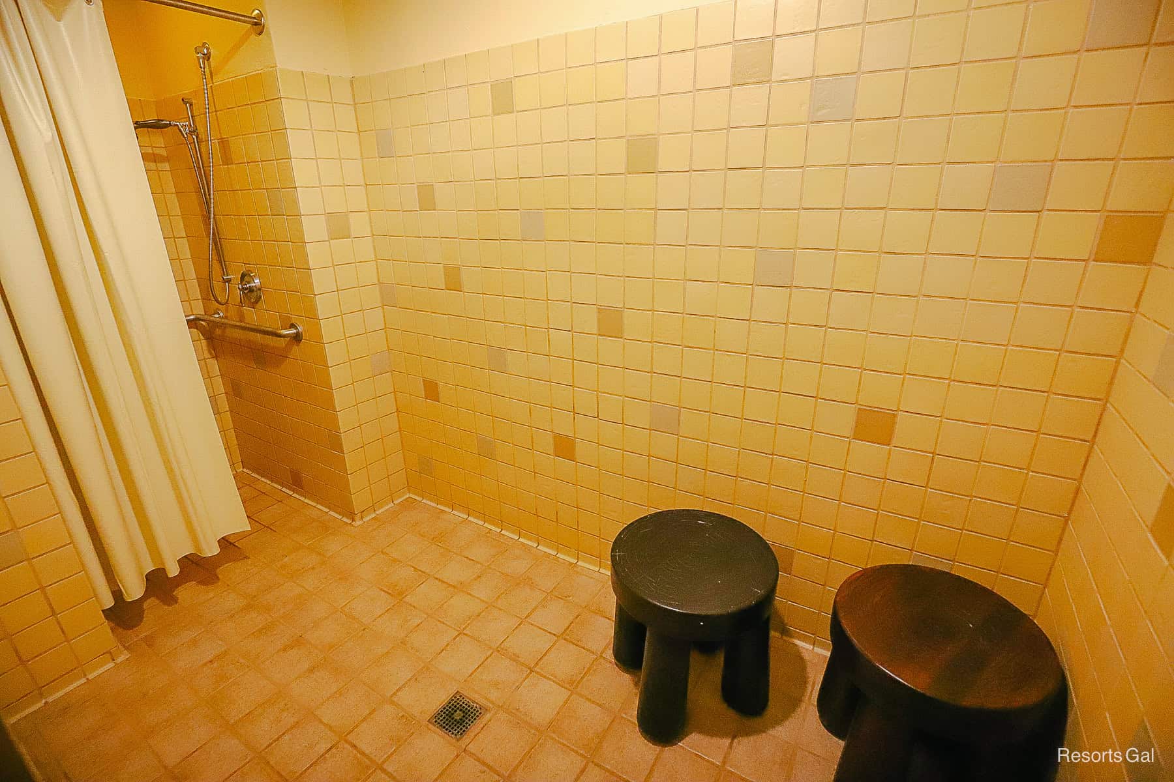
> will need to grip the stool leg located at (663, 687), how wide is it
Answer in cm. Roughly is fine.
approximately 10 cm
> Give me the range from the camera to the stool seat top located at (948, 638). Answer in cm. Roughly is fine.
approximately 108 cm
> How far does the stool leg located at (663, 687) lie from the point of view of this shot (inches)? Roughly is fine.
approximately 50 in
